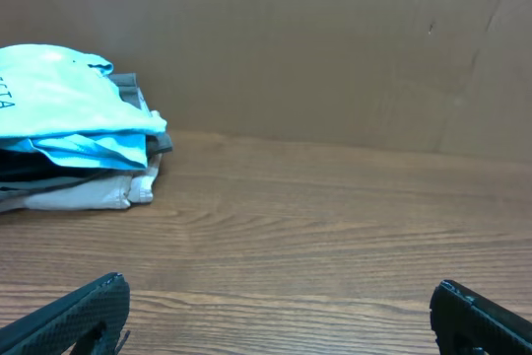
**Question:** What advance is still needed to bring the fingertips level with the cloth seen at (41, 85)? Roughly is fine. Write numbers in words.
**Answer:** Two hundred seventy-eight millimetres.

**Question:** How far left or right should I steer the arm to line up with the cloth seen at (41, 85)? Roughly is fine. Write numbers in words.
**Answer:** Two hundred sixty millimetres left.

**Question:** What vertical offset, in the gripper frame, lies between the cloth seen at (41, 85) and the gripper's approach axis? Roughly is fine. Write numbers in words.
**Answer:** Twelve millimetres up.

